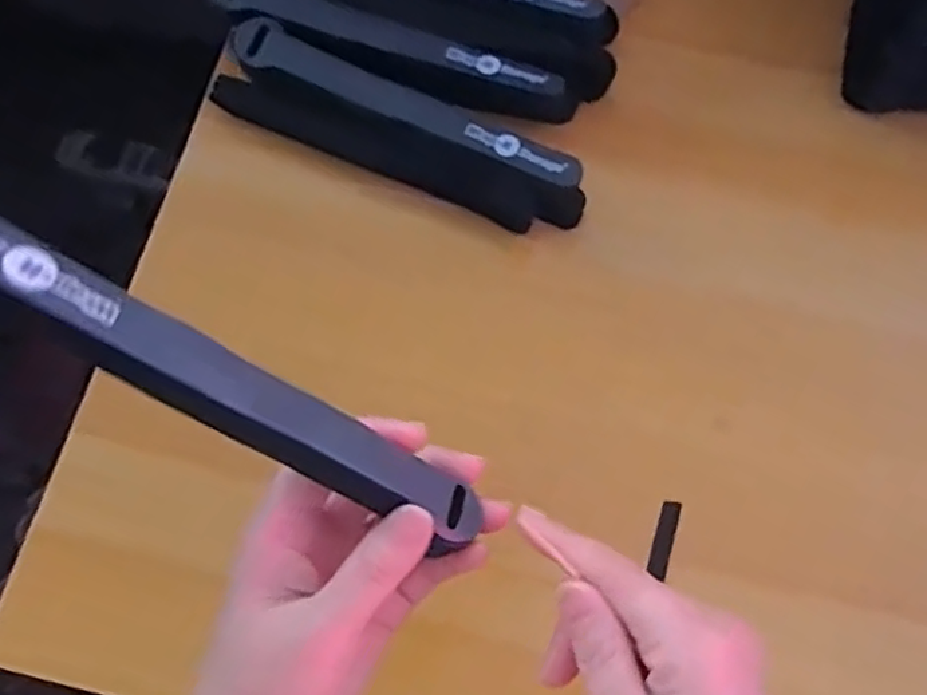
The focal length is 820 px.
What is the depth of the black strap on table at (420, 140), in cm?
44.9
